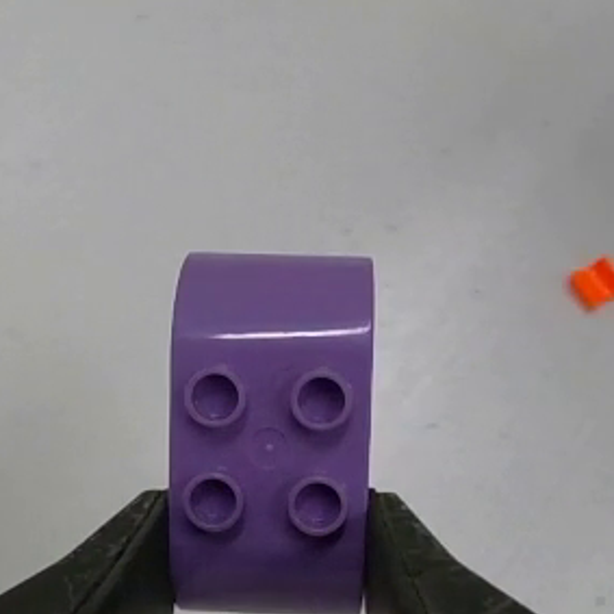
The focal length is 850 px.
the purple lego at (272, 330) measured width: 1.2 in
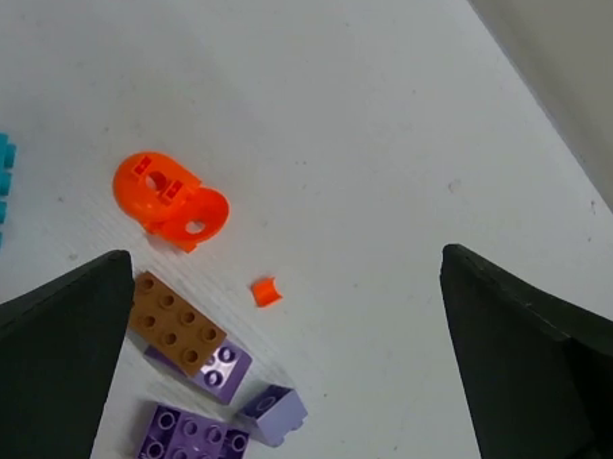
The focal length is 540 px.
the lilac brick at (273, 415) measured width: 1.4 in
